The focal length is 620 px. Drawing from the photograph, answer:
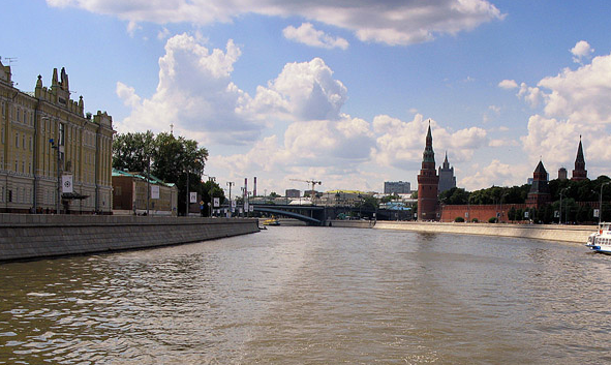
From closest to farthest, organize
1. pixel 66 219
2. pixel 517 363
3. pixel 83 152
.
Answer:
pixel 517 363
pixel 66 219
pixel 83 152

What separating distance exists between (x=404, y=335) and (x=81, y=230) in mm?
29647

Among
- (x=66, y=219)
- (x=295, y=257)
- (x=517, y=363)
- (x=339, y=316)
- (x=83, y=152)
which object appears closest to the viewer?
(x=517, y=363)

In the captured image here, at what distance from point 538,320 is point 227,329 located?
989 cm

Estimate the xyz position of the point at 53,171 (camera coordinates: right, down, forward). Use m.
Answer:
(-24.46, -1.10, 61.47)

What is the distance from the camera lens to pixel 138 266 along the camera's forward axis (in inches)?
1359

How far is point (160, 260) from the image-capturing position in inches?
1569

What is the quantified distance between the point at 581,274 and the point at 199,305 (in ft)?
87.3

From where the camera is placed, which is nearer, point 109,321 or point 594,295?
point 109,321

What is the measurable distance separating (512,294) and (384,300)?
692cm

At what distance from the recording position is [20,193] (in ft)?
176

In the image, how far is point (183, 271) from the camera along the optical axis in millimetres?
33153

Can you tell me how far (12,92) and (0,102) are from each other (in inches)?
59.8

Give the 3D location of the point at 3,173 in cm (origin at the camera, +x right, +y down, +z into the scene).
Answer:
(-2394, -74, 5041)

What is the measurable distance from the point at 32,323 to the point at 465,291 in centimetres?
1761

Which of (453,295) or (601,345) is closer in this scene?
(601,345)

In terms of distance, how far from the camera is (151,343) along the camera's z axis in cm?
1476

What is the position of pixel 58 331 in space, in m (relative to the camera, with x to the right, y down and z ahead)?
(-6.13, 3.70, 15.73)

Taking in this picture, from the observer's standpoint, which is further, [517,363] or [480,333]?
[480,333]

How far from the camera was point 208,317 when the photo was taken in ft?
61.0

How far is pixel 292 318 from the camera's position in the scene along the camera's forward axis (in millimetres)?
18413

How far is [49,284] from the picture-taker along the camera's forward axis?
24.1m

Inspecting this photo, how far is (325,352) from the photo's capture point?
1403 cm
